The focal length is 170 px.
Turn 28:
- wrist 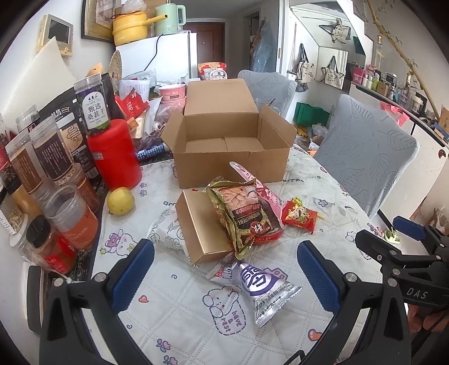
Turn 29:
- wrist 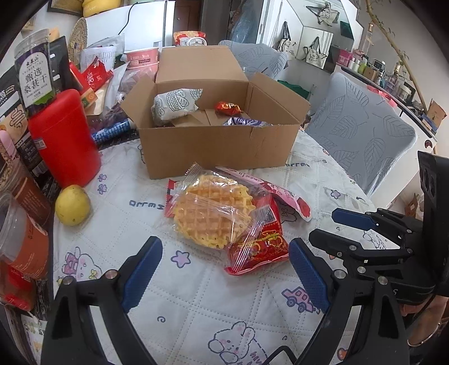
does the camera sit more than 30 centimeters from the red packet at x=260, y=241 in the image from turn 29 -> Nope.
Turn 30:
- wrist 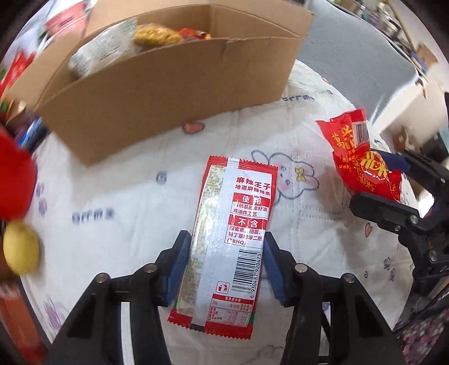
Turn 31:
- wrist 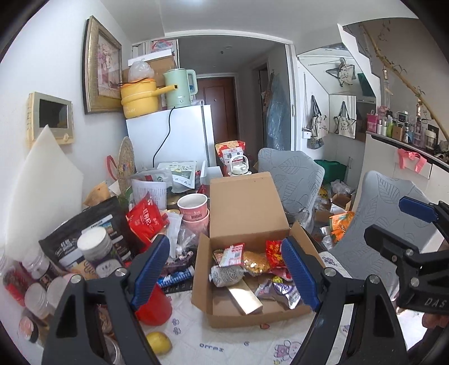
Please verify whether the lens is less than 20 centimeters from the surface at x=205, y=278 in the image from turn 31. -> Nope.
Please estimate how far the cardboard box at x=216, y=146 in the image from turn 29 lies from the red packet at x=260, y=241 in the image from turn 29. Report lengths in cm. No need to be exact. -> 13 centimeters.
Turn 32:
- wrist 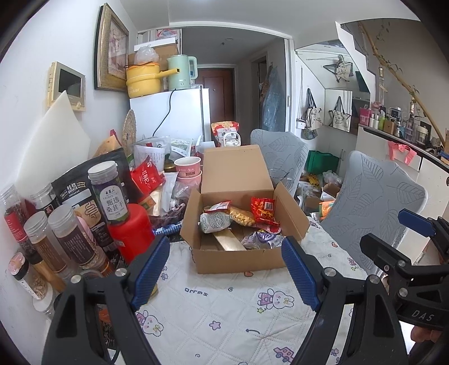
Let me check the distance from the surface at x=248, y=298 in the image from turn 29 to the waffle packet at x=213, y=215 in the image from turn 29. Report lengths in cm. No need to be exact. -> 10 centimeters.
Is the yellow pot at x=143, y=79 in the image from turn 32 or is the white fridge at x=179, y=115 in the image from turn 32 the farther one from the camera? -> The white fridge.
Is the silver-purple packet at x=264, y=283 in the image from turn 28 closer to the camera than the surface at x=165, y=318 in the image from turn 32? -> Yep.
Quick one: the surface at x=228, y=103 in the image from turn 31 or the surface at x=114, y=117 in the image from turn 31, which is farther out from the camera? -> The surface at x=228, y=103 in the image from turn 31.
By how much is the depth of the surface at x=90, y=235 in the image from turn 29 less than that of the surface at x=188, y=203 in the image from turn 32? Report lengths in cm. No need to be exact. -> 25 centimeters.
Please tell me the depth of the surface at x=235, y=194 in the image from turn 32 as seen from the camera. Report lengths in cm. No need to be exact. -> 53 centimeters.
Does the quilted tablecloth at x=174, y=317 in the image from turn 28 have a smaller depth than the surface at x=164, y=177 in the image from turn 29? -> Yep.
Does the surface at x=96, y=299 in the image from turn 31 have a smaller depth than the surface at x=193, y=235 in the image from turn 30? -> Yep.
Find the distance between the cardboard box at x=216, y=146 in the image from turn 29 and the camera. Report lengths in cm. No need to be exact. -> 22 centimeters.
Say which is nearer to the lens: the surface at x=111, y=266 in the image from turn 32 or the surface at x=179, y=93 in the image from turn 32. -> The surface at x=111, y=266 in the image from turn 32.
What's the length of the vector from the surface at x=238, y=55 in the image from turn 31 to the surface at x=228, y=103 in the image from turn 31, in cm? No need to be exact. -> 153 centimeters.
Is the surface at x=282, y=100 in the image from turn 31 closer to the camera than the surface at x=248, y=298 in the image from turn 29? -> Nope.
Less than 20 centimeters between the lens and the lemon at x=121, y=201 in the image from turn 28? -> Nope.
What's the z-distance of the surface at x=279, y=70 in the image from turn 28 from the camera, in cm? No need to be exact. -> 158 centimeters.
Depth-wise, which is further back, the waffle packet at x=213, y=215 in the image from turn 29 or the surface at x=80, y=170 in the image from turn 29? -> The surface at x=80, y=170 in the image from turn 29.
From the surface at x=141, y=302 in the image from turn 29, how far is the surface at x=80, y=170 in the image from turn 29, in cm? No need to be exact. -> 22 centimeters.
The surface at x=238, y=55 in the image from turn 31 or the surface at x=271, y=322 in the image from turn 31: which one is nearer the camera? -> The surface at x=271, y=322 in the image from turn 31.
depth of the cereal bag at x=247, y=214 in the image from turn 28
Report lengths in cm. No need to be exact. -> 22 centimeters.
